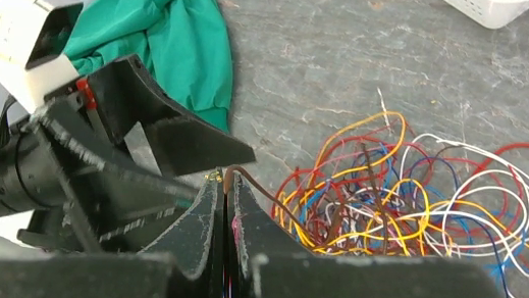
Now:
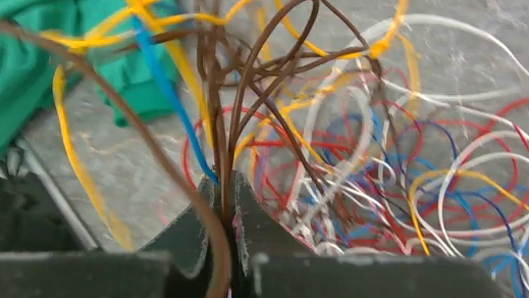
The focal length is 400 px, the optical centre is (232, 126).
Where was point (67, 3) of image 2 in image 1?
[140, 39]
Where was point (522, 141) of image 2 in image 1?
[512, 176]
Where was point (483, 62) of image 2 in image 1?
[485, 110]
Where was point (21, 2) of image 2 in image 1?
[104, 38]
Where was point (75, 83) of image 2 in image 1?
hidden
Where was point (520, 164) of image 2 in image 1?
[509, 196]
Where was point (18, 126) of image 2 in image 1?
hidden
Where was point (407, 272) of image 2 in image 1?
on the gripper
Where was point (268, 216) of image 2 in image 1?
on the gripper
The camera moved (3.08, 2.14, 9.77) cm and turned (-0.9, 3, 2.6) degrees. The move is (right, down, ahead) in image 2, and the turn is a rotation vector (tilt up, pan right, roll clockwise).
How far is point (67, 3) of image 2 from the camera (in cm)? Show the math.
Same point in image 1: (140, 39)
Lens distortion: small
Without the rotation = (140, 39) rotated by (0.9, -3, -2.6) degrees = (113, 36)
Shift in x = 113 - 67 = 46 px
Pixels from centre = 113 - 232 = -119 px
Depth = (focal length * move right - pixels from centre * move ahead) / shift = (400 * 3.08 - (-119) * 9.77) / 46 = (1232 - (-1162.63)) / 46 = 2394.63 / 46 = 52.1 cm
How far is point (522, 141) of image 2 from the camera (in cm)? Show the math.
Same point in image 1: (512, 176)
Lens distortion: small
Without the rotation = (512, 176) rotated by (0.9, -3, -2.6) degrees = (483, 156)
Shift in x = 483 - 522 = -39 px
Pixels from centre = 483 - 232 = 251 px
Depth = (focal length * move right - pixels from centre * move ahead) / shift = (400 * 3.08 - 251 * 9.77) / (-39) = (1232 - 2452.27) / (-39) = -1220.27 / (-39) = 31.3 cm
